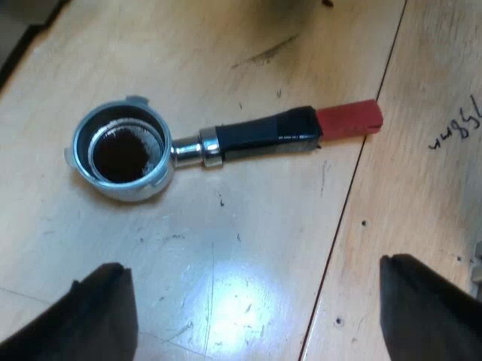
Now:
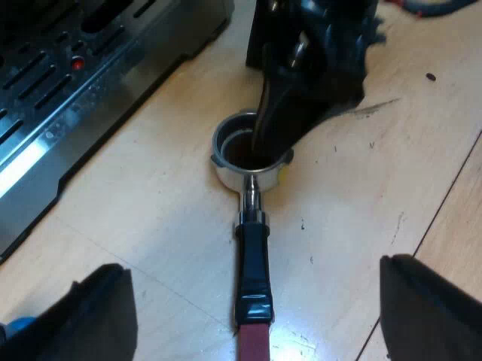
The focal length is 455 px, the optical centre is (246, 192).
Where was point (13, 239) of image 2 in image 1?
out of view
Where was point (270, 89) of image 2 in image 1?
moved
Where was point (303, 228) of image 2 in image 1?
[222, 204]
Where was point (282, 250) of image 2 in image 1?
[203, 235]
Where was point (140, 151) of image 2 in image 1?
[6, 155]
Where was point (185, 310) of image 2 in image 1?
hidden
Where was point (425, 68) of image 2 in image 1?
out of view
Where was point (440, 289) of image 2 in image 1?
on the gripper
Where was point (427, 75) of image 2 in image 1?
[323, 2]
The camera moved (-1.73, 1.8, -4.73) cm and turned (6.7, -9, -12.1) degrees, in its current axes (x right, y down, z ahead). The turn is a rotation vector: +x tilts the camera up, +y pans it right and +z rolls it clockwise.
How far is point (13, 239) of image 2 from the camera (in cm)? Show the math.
Same point in image 1: out of view, so can't triangulate
Depth by eye ~ 32.3 cm
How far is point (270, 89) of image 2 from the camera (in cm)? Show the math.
Same point in image 1: it moved, so can't triangulate
Depth by eye ~ 23.7 cm
